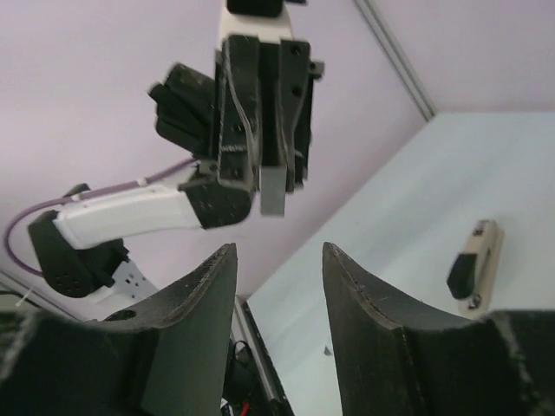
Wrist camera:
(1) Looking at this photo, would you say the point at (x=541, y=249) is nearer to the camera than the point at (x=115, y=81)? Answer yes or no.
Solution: yes
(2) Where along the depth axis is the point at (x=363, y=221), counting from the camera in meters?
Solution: Looking through the camera, the point at (x=363, y=221) is about 0.787 m away.
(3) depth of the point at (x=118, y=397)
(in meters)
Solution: The z-distance from the camera to the point at (x=118, y=397) is 0.050 m.
